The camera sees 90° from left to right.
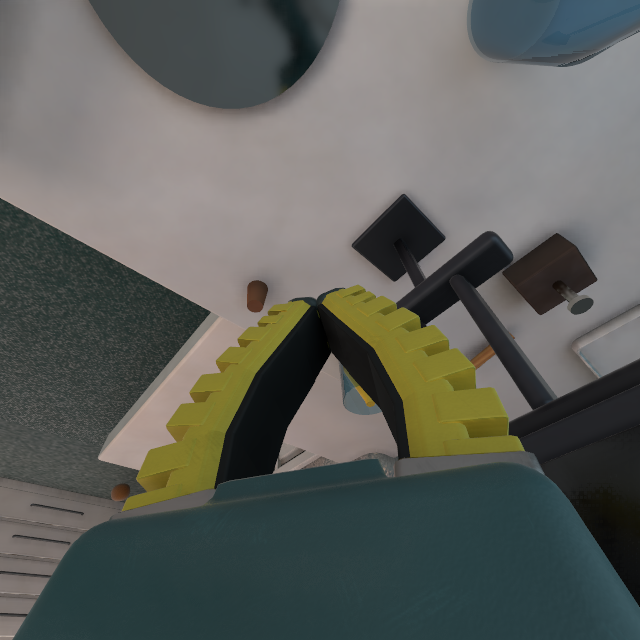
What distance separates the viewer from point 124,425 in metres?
1.781

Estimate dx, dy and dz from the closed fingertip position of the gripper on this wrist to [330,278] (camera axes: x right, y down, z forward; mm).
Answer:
(16, -74, 416)

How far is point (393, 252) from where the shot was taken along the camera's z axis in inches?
20.48

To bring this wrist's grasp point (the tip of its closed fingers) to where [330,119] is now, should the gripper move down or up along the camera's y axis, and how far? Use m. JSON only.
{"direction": "up", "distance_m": 0.254}

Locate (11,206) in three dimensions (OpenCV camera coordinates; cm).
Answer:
(-115.0, -42.3, 119.1)

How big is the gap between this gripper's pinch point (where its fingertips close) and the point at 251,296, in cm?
40.0

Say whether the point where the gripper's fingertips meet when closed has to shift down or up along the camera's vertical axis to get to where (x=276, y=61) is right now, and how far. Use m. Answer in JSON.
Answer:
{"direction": "up", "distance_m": 0.288}

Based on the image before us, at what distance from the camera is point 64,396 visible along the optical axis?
75.21 inches

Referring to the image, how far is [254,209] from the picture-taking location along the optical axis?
470 millimetres

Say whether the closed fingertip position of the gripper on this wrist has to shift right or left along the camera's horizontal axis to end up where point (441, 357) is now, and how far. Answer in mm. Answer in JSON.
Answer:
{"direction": "right", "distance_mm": 29}

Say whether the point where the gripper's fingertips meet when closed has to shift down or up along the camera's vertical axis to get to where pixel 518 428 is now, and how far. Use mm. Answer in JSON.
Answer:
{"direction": "down", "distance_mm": 71}

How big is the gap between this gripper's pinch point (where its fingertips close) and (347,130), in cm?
36.7

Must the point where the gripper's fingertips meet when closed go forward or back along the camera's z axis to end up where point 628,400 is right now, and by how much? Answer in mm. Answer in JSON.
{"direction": "forward", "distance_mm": 34}

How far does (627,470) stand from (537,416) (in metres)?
0.053

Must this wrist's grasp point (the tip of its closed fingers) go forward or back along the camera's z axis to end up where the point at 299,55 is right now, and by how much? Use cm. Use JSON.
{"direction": "forward", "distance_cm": 21.1}

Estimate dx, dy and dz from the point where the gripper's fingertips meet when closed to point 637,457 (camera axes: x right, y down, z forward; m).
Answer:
(0.156, 0.066, 0.018)

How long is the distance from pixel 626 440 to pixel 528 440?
4.7 centimetres

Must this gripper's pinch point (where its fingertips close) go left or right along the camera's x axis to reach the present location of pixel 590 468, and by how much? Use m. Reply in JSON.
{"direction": "right", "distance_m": 0.142}

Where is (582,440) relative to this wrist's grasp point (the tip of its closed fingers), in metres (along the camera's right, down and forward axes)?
(0.147, 0.066, 0.041)

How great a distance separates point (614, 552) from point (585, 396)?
3.18 inches
